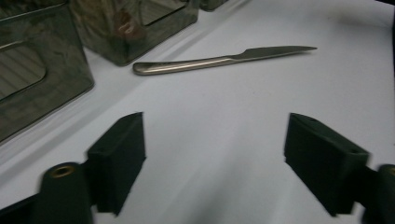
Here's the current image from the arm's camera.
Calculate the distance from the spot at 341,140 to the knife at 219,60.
17.6 cm
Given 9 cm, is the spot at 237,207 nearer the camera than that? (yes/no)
No.
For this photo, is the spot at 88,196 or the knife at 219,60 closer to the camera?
The spot at 88,196 is in front.
